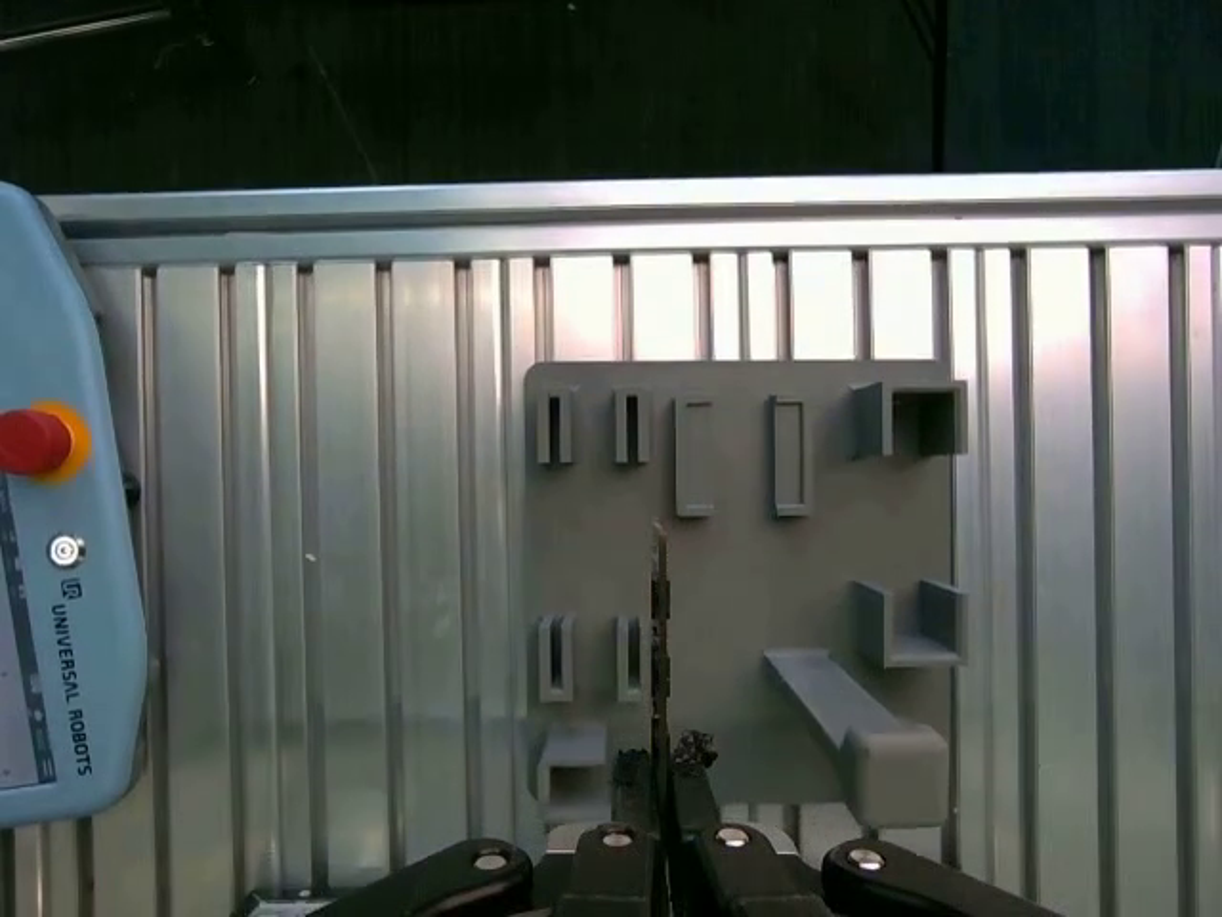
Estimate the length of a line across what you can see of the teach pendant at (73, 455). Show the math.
Real size ≈ 25.9 cm
Edge pixels: (73, 258), (73, 818)
Size in the image = 818 - 258 = 560 px
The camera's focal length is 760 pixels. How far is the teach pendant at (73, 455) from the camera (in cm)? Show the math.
Depth = focal length · real size / size in the image = 760 · 25.9 / 560 = 35.1 cm
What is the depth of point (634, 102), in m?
1.160
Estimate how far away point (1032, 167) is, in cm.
117.5
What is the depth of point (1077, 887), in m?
0.374
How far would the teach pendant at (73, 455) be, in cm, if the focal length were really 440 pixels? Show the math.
Depth = focal length · real size / size in the image = 440 · 25.9 / 560 = 20.4 cm
